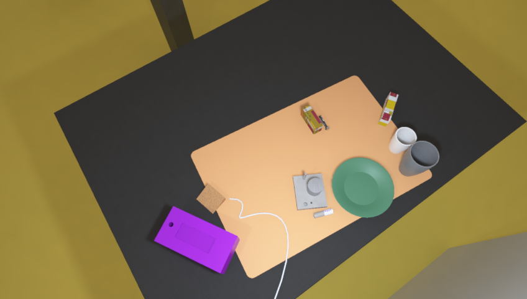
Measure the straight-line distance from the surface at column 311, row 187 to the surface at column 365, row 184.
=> 6.2 inches
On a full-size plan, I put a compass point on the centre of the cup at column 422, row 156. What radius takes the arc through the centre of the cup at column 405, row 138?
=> 2.6 inches
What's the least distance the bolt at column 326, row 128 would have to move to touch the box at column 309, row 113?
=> 0.4 inches
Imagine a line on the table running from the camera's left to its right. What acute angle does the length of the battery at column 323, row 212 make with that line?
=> 15°
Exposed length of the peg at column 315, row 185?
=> 1.3 inches
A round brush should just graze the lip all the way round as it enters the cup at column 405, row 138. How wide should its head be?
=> 1.9 inches
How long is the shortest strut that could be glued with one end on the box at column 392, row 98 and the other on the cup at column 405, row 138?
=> 1.6 inches
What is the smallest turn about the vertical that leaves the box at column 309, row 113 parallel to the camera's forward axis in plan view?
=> 26°
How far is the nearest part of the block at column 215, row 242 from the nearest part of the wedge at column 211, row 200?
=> 1.2 inches
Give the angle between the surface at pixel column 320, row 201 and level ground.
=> 0°
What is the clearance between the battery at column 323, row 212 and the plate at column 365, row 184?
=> 0.9 inches
